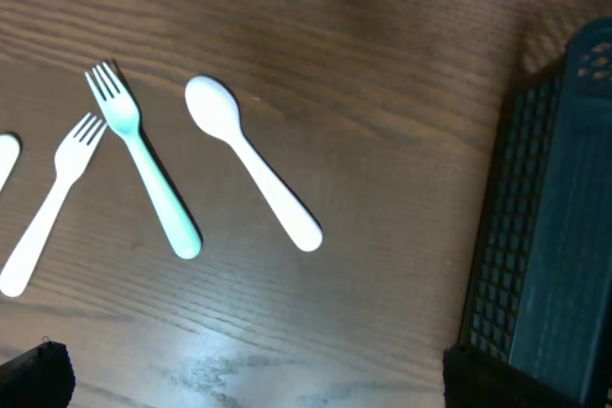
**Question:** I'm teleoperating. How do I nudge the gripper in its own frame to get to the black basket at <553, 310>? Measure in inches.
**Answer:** 9 inches to the right, 5 inches down, 7 inches forward

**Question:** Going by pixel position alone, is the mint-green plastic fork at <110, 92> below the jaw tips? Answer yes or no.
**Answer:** No

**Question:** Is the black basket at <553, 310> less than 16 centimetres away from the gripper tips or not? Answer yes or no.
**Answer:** No

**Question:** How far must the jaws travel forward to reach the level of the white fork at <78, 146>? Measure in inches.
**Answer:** Roughly 9 inches

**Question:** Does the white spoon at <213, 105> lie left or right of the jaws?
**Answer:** Left

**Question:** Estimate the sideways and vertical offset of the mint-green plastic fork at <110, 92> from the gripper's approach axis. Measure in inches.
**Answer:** 4 inches to the left; 1 inch up

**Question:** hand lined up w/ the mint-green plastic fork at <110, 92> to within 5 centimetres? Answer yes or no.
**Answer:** No

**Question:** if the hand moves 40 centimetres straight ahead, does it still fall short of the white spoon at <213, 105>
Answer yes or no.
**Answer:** No

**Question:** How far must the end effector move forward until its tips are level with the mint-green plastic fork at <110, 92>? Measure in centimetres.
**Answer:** Roughly 25 centimetres

